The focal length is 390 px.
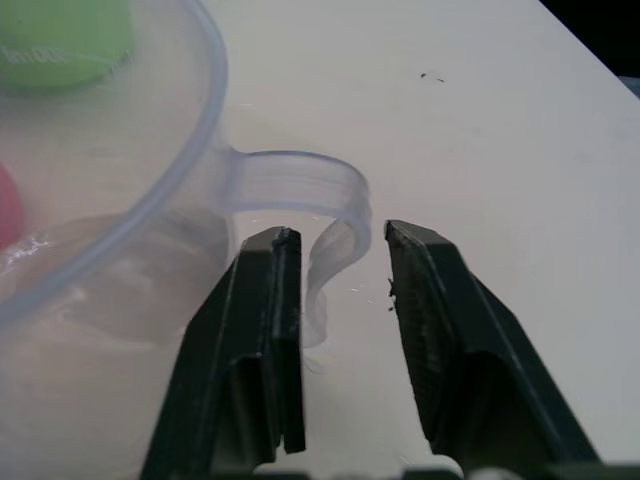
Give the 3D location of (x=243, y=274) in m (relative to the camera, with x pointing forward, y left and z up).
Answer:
(0.068, 0.013, -0.006)

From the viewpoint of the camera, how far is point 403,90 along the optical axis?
0.217 m

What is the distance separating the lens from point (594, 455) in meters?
0.056

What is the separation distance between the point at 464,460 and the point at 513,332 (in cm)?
2.4

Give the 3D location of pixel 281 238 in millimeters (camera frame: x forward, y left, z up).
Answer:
(79, 8, 0)

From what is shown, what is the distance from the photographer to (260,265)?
0.229 ft

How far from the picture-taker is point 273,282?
0.217 feet

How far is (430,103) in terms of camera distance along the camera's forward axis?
21.5 cm

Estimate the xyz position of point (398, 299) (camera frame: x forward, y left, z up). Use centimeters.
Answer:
(8.4, -1.7, -1.3)

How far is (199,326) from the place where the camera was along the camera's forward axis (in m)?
0.063

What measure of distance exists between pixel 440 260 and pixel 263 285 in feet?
0.104

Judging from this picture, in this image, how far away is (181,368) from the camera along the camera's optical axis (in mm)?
59

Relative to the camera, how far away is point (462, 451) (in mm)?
66

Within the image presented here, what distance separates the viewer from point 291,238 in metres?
0.080
